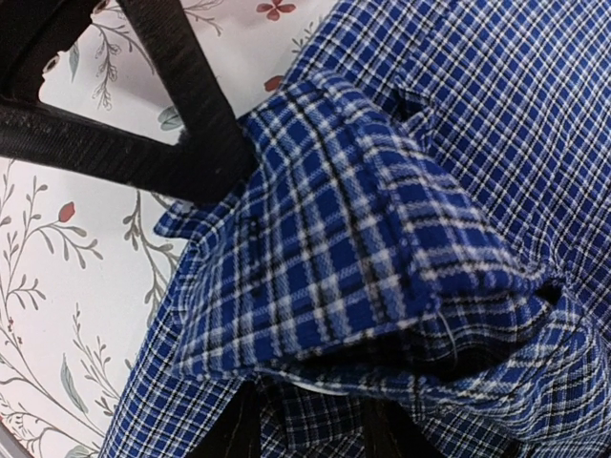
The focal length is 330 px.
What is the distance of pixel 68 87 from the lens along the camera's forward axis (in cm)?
11.5

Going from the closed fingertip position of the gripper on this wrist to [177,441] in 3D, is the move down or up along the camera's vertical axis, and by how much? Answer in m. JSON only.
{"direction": "down", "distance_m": 0.018}

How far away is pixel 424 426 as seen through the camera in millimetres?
86

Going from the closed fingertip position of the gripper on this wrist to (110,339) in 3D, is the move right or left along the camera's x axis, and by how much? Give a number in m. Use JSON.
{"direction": "left", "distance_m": 0.078}

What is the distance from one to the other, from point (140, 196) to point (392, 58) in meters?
0.10

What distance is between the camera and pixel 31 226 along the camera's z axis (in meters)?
0.11

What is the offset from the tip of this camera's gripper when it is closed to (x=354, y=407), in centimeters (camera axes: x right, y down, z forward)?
(1.2, -0.1, -1.2)

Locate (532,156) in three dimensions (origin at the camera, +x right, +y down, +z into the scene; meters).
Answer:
(0.072, -0.023, 0.085)

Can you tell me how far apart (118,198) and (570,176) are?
0.526ft

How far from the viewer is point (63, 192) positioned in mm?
112

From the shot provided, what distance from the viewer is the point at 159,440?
8.5 cm

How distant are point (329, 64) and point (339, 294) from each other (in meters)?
0.07

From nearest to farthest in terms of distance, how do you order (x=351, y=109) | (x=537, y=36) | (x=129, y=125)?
(x=351, y=109), (x=537, y=36), (x=129, y=125)

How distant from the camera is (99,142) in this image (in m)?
0.05

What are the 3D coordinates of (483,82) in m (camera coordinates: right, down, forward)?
(0.057, -0.047, 0.087)

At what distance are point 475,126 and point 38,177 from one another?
179mm

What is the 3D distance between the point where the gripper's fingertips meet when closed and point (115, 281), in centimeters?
8.1

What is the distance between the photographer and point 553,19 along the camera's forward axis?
2.97 inches

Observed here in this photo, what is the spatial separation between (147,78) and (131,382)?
0.11 meters

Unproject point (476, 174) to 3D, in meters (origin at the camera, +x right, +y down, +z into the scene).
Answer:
(0.052, -0.016, 0.090)

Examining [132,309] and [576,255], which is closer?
[576,255]

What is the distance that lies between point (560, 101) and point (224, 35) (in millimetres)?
126

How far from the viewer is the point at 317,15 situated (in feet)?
0.34

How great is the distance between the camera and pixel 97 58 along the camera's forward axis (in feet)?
0.38

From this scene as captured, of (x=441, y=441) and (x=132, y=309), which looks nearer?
(x=441, y=441)

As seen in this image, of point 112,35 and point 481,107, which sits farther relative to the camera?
point 112,35

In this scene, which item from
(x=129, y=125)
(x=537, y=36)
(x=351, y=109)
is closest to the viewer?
(x=351, y=109)
